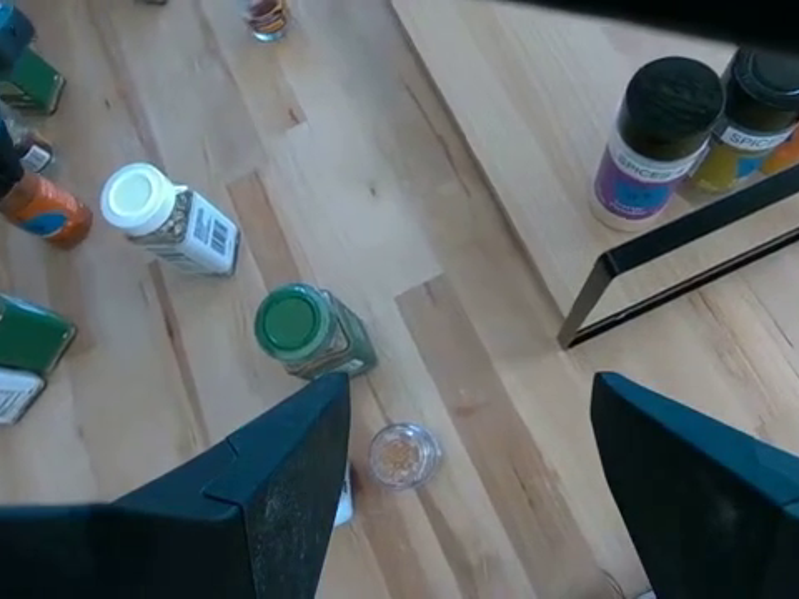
Q: Of the black-lidded jar located at [673, 97] and the orange-labelled jar located at [37, 207], is the orange-labelled jar located at [37, 207] the one that isn't nearer the camera?
A: yes
Q: Would it be false to say the black-lidded jar located at [673, 97] is to the left of the orange-labelled jar located at [37, 207] from the camera's view?
A: yes
Q: If the orange-labelled jar located at [37, 207] were knocked directly away from the black-lidded jar located at [673, 97], would it slide toward the right or left edge of the picture?
A: left
